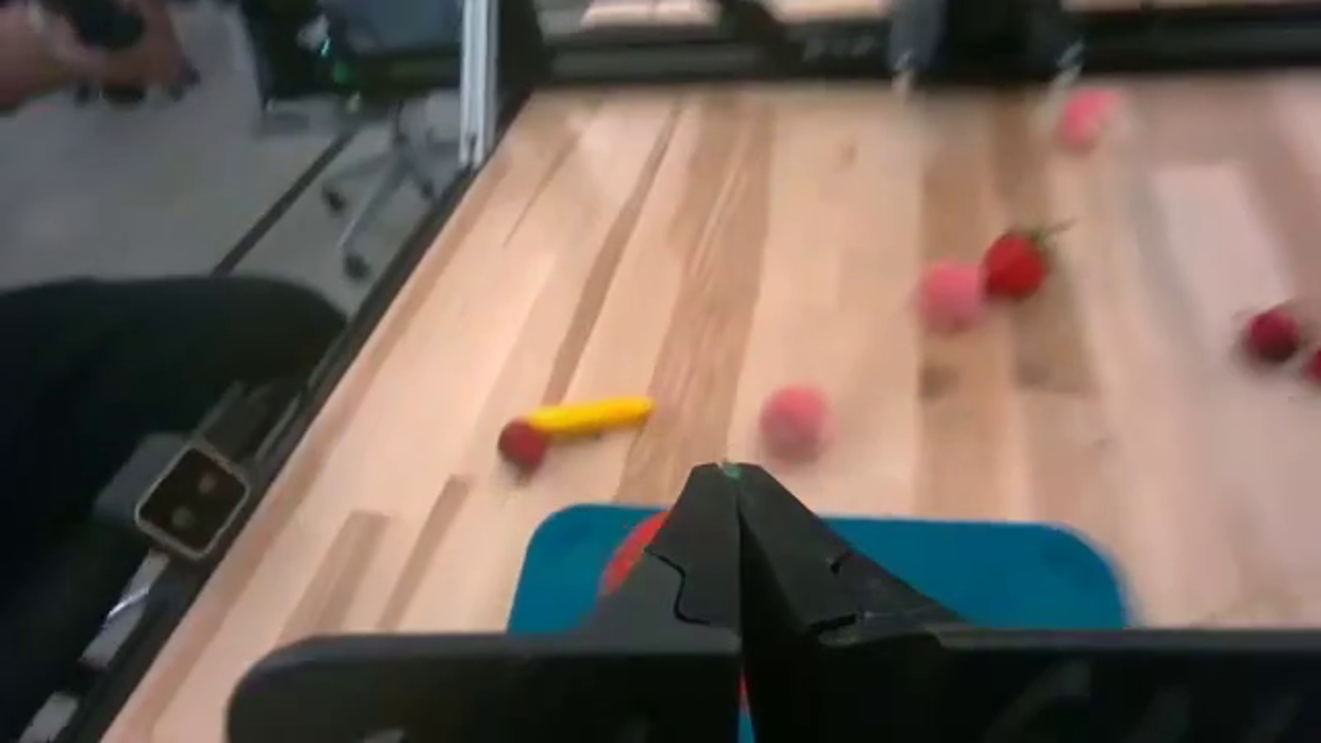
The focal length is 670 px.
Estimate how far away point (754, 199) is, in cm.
43.8
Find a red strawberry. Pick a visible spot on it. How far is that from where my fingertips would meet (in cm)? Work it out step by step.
Where the fingertips would meet: pixel (727, 488), depth: about 10.9 cm
Red strawberry: pixel (1016, 267), depth: about 34.1 cm
Forward = object depth - fingertip depth = 34.1 - 10.9 = 23.2 cm
Right of the fingertips: about 17.1 cm
Down from the fingertips: about -7.3 cm
Distance = sqrt(forward^2 + right^2 + down^2) = sqrt(23.2^2 + 17.1^2 + (-7.3)^2) = 29.7 cm
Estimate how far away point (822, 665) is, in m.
0.06
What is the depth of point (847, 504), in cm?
29.4
